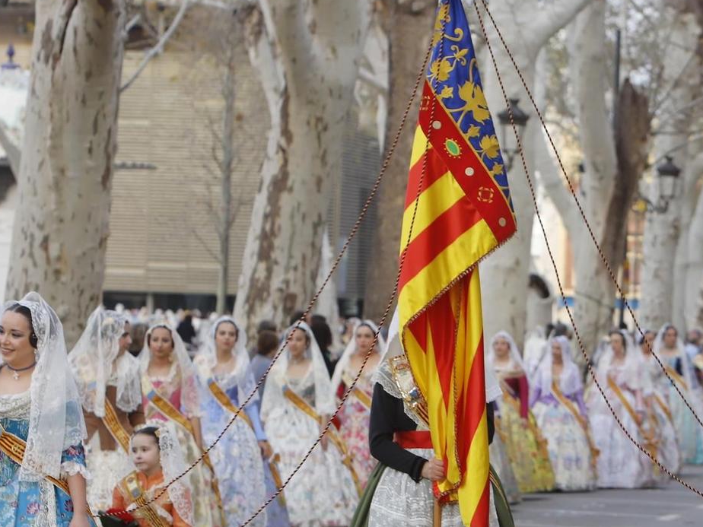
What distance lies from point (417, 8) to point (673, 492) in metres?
5.98

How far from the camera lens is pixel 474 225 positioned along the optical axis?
9516 millimetres

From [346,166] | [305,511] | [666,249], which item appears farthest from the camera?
[346,166]

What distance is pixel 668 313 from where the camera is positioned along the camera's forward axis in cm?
4113

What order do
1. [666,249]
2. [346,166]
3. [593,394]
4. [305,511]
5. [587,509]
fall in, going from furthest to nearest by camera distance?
[346,166]
[666,249]
[593,394]
[587,509]
[305,511]

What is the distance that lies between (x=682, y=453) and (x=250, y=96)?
33.5 meters

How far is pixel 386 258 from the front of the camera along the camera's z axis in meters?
25.5

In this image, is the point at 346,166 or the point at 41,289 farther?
the point at 346,166

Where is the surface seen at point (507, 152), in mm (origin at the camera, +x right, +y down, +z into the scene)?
(2183, -1550, 32210)

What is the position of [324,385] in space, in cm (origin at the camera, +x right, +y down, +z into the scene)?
(-21, 96, 1814)

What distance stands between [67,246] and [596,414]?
9.54 m

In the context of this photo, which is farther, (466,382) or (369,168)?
(369,168)

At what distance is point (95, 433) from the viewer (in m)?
12.6

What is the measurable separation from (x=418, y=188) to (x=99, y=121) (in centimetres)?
944

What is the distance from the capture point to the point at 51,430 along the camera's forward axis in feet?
28.8

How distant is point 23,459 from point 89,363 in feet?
14.1

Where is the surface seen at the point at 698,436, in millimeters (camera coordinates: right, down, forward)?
(4602, 2286, 30368)

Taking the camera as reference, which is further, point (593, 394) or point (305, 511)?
point (593, 394)

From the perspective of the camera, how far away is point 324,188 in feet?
79.5

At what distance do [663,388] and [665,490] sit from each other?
310 centimetres

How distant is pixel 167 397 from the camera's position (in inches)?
572

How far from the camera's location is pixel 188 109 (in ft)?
216

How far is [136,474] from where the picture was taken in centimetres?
1114
